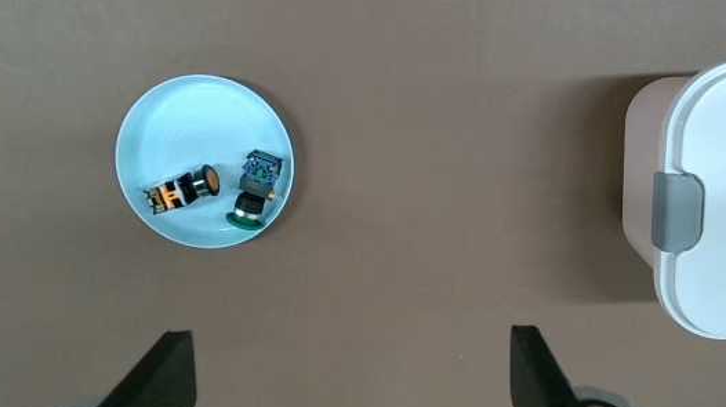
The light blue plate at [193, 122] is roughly 18.6 cm across.
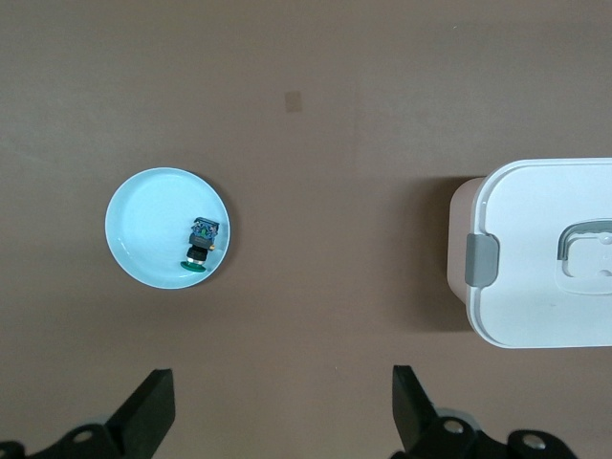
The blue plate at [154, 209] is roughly 18.9 cm across.
